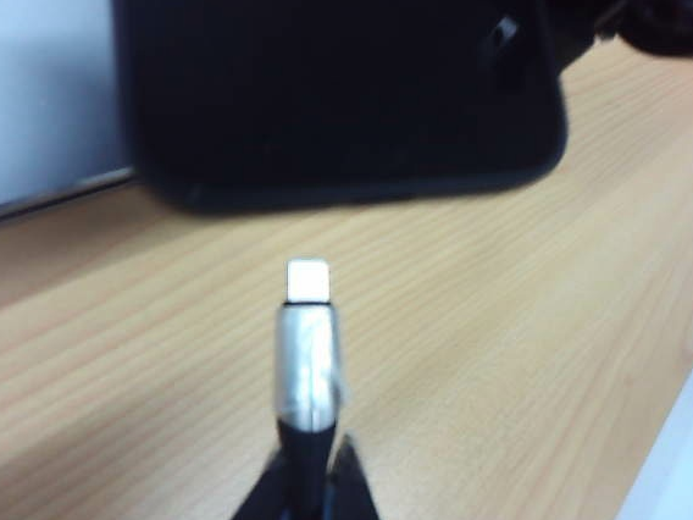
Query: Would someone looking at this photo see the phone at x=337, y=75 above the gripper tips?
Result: yes
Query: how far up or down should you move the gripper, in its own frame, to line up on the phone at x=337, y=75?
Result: 0.06 m up
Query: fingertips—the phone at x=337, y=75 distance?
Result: 0.06 m
